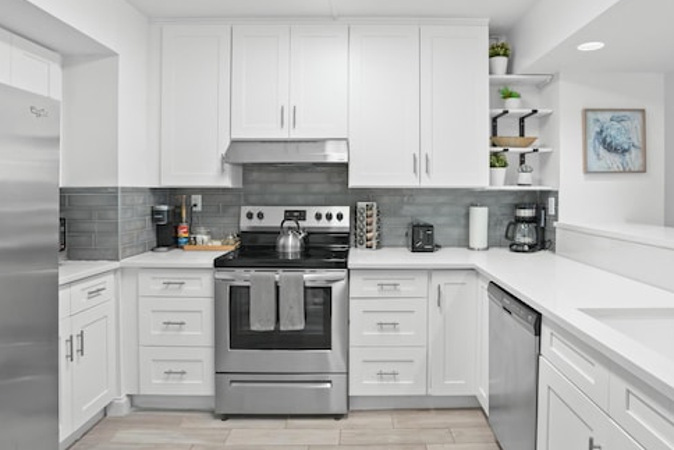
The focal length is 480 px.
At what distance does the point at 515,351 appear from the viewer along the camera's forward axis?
82.4 inches

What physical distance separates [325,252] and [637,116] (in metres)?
2.23

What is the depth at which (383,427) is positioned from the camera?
275cm

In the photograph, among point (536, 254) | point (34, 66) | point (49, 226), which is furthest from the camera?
point (536, 254)

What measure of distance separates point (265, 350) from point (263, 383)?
0.19 m

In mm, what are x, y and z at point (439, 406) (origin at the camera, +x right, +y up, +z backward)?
(623, -1090, -2930)

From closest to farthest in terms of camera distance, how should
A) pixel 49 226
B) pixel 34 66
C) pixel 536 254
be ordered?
pixel 49 226
pixel 34 66
pixel 536 254

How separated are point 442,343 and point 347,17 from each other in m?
2.15

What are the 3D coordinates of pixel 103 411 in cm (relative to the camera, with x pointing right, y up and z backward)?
(-136, -109, -297)

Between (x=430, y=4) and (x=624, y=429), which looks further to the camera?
(x=430, y=4)

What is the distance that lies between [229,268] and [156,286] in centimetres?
47

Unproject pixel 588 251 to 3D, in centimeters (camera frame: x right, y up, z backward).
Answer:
(144, -15, -269)

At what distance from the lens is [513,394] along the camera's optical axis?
7.05ft

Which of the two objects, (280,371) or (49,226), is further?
(280,371)

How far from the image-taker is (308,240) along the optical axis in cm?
344

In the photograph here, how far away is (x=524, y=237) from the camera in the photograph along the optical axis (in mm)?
3223

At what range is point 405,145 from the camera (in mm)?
3136

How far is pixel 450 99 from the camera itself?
3109 millimetres

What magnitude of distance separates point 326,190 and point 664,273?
7.03 feet

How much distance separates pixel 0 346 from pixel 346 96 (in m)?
2.26

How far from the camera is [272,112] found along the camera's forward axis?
3.18m

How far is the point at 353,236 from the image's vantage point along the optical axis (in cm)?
347

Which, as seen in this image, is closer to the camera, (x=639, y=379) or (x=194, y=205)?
(x=639, y=379)
